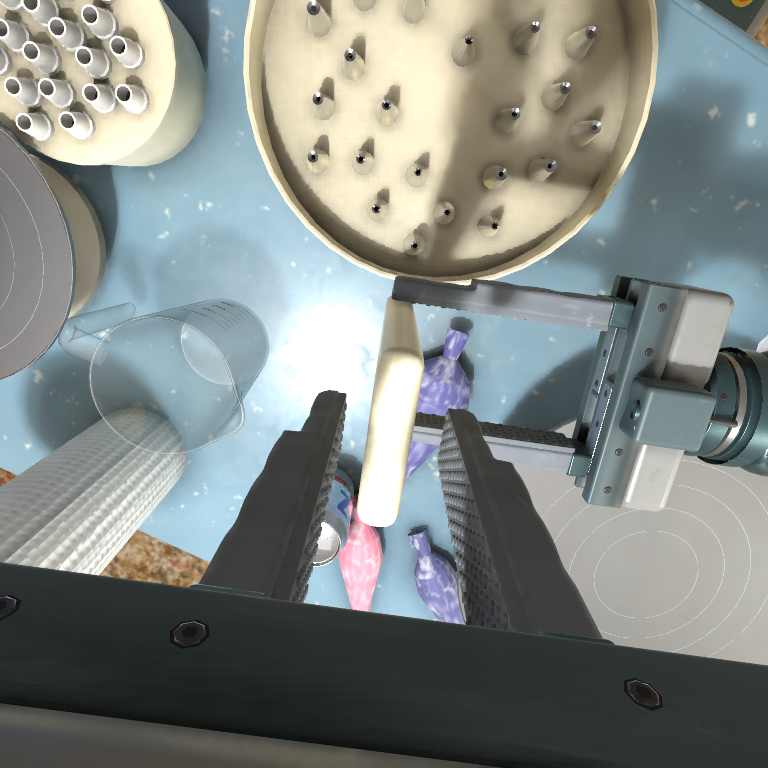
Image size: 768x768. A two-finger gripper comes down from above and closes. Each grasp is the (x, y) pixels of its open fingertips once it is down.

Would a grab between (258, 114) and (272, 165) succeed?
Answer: No

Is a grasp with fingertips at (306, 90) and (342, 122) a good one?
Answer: Yes

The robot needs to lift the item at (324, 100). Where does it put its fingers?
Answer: [[304, 123], [343, 95]]

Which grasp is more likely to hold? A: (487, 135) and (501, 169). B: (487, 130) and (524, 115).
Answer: B

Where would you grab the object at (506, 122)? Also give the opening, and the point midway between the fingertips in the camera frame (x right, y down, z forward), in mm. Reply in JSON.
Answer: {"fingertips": [[484, 130], [526, 113]], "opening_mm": 34, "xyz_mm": [97, -208, 419]}

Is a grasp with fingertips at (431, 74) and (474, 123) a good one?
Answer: No

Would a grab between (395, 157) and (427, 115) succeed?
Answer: No

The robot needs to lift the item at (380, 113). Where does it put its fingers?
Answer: [[372, 98], [401, 132]]

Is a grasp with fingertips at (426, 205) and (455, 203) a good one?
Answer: Yes

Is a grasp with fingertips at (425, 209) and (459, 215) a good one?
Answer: Yes

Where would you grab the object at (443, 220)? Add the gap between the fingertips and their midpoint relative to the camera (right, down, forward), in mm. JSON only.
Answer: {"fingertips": [[421, 215], [461, 211]], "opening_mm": 34, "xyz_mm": [48, -142, 440]}

